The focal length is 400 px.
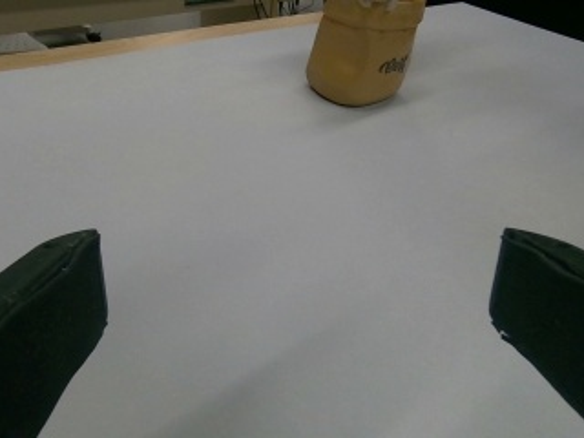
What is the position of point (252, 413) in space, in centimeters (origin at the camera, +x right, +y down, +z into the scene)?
(-1.4, 6.9, 14.0)

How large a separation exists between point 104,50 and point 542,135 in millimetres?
420

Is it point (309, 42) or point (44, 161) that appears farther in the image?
point (309, 42)

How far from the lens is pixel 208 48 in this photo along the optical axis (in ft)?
1.28

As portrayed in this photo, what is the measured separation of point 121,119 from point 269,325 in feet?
0.64

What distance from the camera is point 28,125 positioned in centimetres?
25.4

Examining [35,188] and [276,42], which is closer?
[35,188]

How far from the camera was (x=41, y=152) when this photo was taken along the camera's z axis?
23.4 cm

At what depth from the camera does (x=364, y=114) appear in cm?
32.0

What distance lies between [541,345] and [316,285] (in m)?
0.11

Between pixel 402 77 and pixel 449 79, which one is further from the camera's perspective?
pixel 449 79

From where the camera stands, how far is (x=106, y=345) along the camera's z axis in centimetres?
14.9

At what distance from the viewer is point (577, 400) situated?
0.07 meters

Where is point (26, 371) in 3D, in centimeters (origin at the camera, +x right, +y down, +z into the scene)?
(-4.2, 2.4, 5.9)

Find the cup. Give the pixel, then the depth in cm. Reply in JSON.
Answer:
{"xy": [364, 55], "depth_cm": 29.9}

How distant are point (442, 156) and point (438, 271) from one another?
0.11 metres

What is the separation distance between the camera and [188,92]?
1.034 feet

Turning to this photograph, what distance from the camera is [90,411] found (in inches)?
5.16
